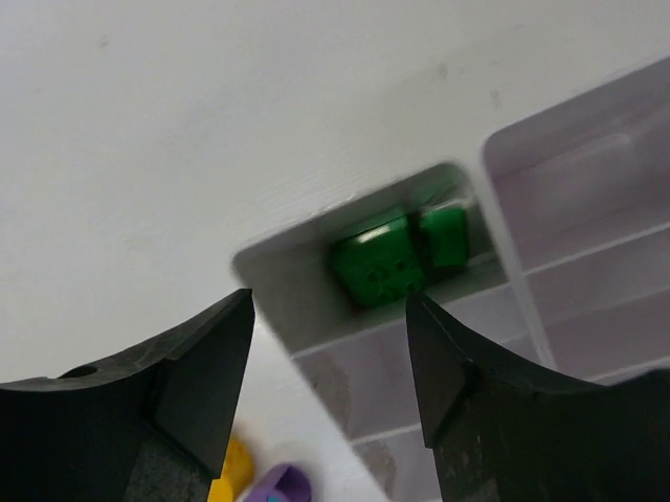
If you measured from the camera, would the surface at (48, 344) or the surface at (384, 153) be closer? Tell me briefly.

The surface at (384, 153) is nearer.

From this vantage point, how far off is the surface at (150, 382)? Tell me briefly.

Estimated at 2.9 inches.

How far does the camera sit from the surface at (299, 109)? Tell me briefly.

It's about 11.3 inches away.

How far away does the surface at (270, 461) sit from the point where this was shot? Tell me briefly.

Estimated at 12.0 inches.

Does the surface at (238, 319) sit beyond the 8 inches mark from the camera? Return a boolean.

false

